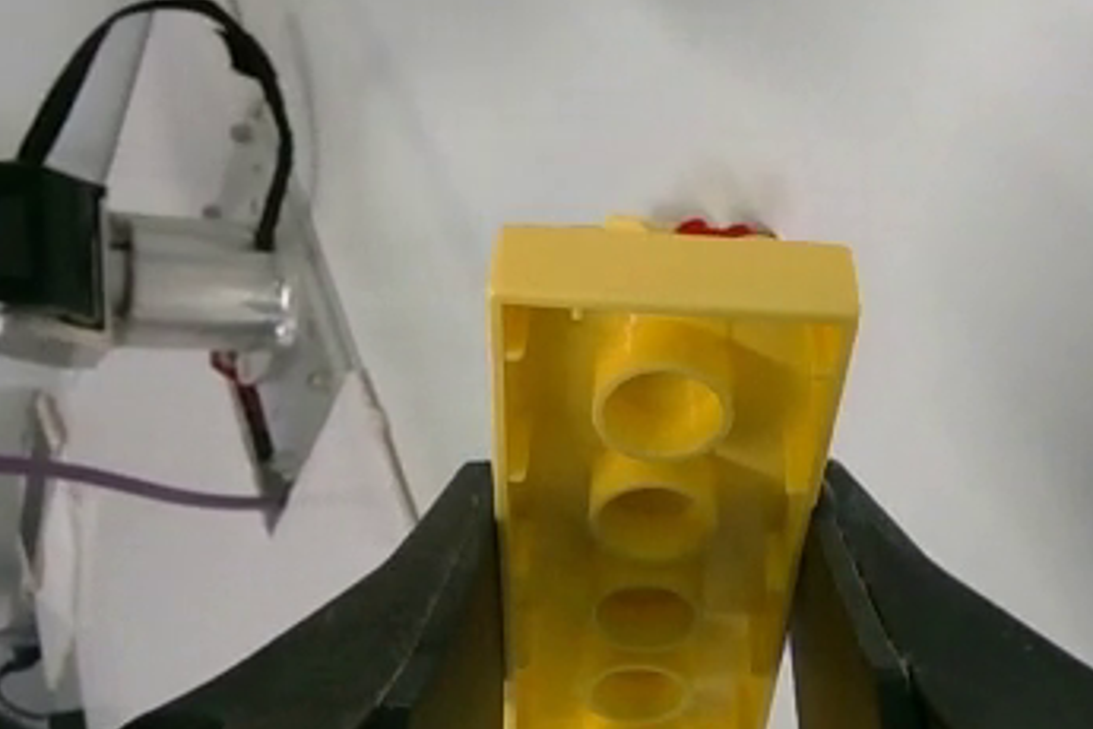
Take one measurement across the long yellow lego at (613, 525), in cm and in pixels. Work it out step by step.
Real size ~ 3.0 cm
Opposite edges: (500, 524), (801, 529)
Apparent size = sqrt((801 - 500)**2 + (529 - 524)**2) = 301 px
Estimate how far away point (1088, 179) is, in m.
0.27
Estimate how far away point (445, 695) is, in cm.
8.9
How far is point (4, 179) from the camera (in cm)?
54.0
